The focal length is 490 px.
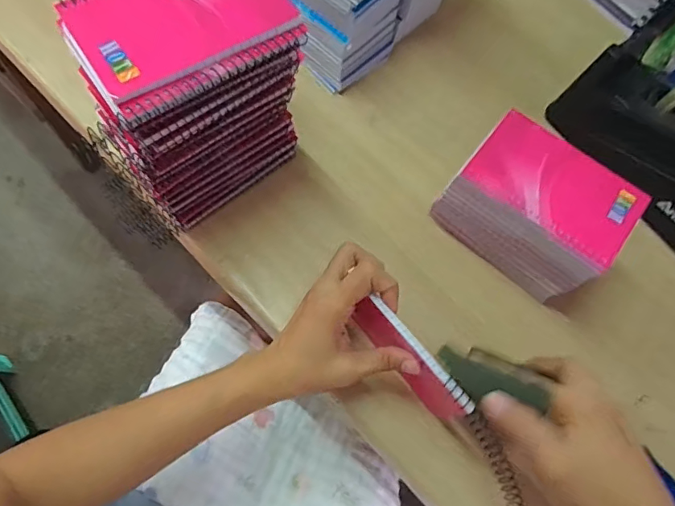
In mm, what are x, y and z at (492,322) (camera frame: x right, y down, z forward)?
(144, 67, 478)

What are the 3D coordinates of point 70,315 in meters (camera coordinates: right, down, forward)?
(-0.730, 0.172, 1.272)

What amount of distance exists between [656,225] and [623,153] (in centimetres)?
7.7

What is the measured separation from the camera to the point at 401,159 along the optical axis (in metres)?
0.51

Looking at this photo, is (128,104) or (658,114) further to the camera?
(658,114)

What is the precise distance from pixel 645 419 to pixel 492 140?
0.906 feet

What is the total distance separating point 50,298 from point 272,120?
1.20 meters

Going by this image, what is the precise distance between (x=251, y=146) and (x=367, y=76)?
0.20m

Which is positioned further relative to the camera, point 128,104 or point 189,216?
point 189,216

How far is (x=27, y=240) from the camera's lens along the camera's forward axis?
4.385 feet

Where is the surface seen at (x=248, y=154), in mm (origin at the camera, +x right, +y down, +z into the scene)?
(-79, -85, 426)

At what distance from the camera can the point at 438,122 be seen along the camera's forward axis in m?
0.55

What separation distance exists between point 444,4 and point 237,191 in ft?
1.16

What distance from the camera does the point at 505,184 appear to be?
15.78 inches

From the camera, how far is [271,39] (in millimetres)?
314

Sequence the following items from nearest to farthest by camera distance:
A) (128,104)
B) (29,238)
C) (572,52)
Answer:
(128,104), (572,52), (29,238)

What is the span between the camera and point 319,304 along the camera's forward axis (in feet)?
1.17

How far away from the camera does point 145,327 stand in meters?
1.32

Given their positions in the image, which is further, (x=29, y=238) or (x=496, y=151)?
(x=29, y=238)

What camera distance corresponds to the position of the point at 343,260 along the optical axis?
0.37 metres

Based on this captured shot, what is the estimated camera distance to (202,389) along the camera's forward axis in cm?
36.0

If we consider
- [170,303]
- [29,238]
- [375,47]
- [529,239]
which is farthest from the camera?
[29,238]

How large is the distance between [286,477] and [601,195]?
42.7cm
